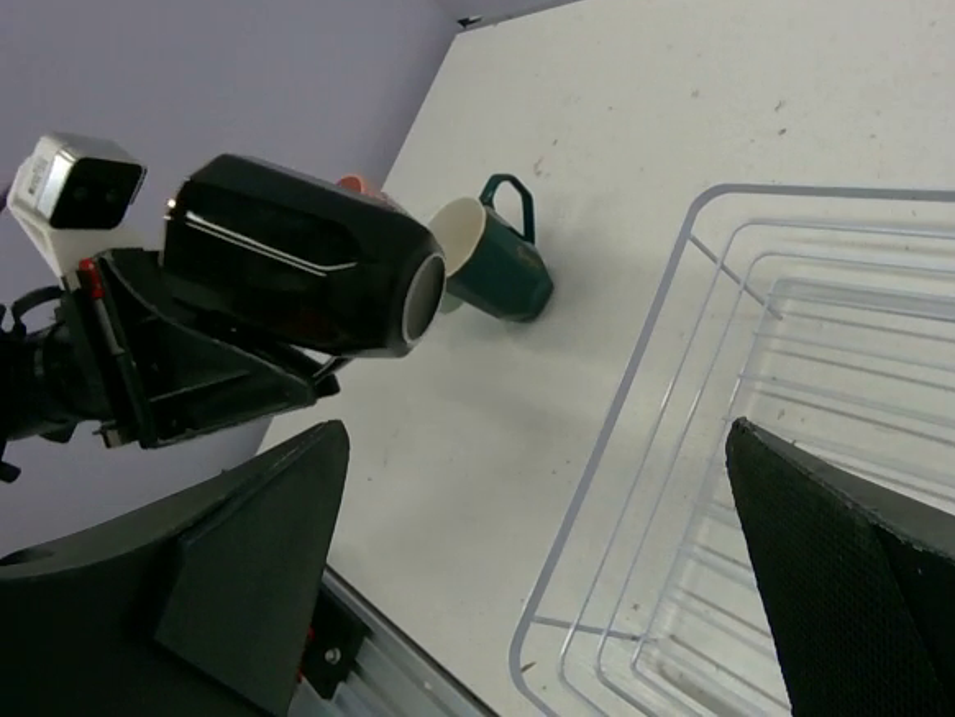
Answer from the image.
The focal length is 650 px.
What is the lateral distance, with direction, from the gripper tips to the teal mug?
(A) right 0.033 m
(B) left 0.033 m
B
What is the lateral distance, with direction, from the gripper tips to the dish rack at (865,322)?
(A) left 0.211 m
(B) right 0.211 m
B
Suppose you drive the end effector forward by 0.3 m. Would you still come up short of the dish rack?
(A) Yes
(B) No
B
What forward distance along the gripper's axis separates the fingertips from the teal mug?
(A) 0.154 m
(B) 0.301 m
B
